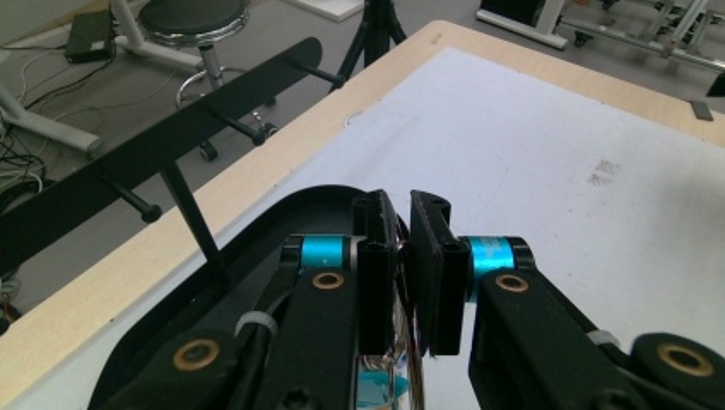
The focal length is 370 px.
* **viewer distance to the spot at 247,38:** 1887 millimeters
* **viewer distance to the spot at 96,151:** 1340 millimeters
* **viewer distance to the spot at 638,257:** 369 millimeters
* **viewer distance to the spot at 631,272:** 358 millimeters
* **viewer distance to the spot at 676,212:** 405 millimeters
* **viewer distance to the spot at 707,123:** 527 millimeters
* **measured depth of the spot at 96,35:** 1792 millimeters
